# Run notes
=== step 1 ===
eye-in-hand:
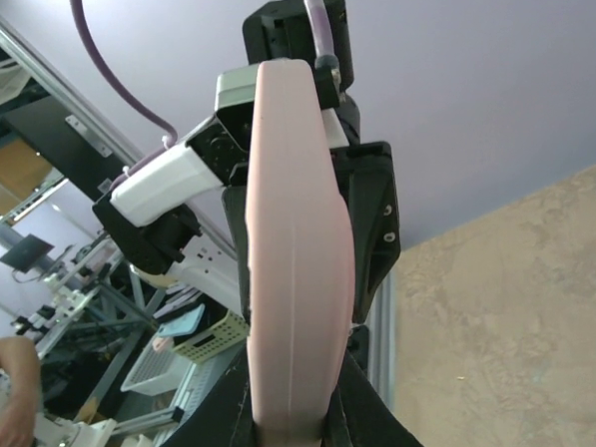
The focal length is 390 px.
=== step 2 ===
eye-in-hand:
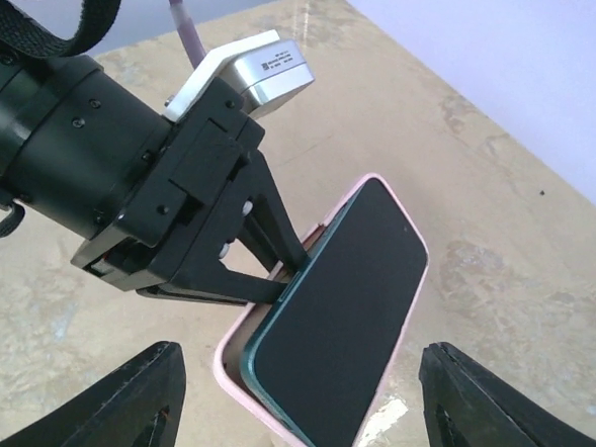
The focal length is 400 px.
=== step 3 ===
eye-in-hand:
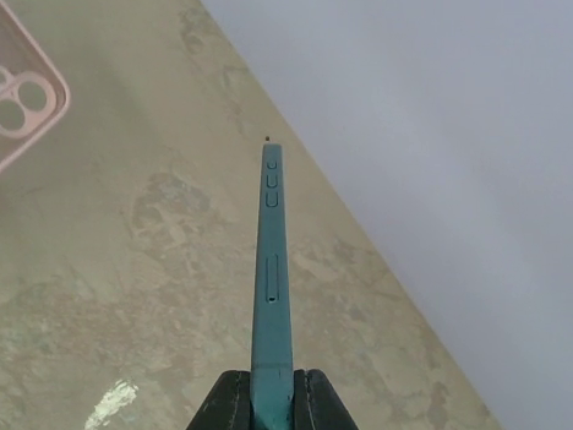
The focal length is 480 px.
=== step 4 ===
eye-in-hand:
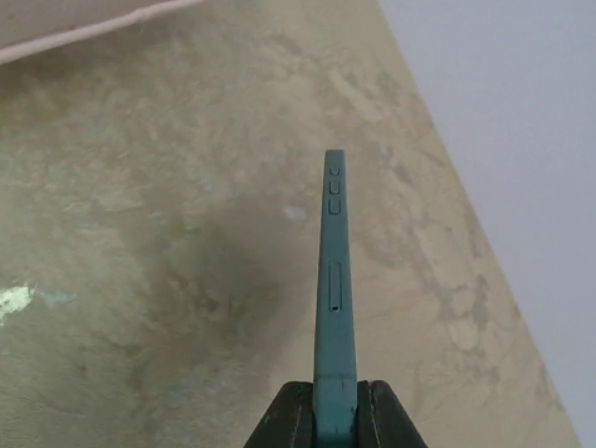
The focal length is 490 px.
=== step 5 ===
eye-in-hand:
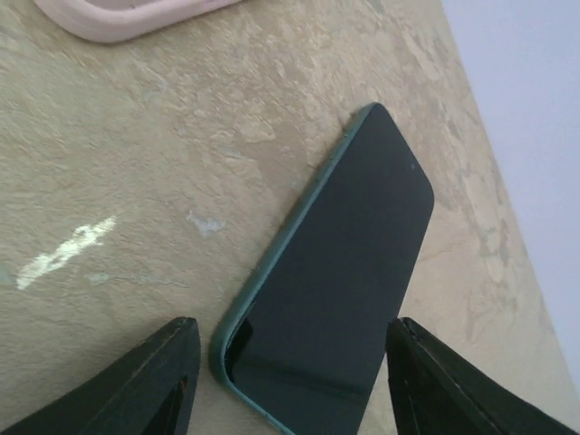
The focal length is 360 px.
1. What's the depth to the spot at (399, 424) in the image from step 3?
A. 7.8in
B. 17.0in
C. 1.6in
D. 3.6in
B. 17.0in
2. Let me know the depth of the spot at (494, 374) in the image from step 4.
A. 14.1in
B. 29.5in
A. 14.1in
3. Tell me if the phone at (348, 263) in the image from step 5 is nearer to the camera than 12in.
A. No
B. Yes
B. Yes
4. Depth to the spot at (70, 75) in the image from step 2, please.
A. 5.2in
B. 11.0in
A. 5.2in
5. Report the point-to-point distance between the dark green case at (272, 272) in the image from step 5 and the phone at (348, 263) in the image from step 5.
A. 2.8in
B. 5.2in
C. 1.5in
C. 1.5in
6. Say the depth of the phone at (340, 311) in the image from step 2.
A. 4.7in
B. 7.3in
B. 7.3in
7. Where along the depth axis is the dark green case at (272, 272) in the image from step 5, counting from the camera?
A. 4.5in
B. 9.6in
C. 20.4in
A. 4.5in
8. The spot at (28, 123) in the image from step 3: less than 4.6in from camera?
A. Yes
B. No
B. No
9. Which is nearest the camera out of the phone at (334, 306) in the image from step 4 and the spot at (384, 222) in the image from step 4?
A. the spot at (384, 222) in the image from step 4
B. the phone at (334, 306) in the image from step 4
B. the phone at (334, 306) in the image from step 4
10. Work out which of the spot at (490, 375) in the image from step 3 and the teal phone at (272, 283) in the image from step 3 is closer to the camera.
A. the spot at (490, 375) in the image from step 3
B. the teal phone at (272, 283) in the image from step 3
B. the teal phone at (272, 283) in the image from step 3
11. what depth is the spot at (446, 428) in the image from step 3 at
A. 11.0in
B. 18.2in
B. 18.2in
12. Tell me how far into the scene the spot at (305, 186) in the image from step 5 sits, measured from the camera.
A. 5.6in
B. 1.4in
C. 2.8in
A. 5.6in
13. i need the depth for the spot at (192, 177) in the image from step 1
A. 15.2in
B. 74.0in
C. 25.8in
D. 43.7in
A. 15.2in
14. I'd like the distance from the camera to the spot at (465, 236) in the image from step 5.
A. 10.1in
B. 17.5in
A. 10.1in
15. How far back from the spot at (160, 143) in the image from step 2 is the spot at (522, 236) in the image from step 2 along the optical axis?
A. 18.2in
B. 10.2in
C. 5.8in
B. 10.2in
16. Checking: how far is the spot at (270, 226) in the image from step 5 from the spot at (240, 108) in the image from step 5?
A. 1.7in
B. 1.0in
A. 1.7in
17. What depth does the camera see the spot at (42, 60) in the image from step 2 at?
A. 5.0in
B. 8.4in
A. 5.0in
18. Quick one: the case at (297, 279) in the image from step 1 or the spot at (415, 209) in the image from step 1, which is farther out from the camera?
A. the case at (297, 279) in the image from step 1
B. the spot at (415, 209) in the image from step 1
B. the spot at (415, 209) in the image from step 1
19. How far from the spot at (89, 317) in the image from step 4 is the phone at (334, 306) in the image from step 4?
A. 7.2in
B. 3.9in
B. 3.9in
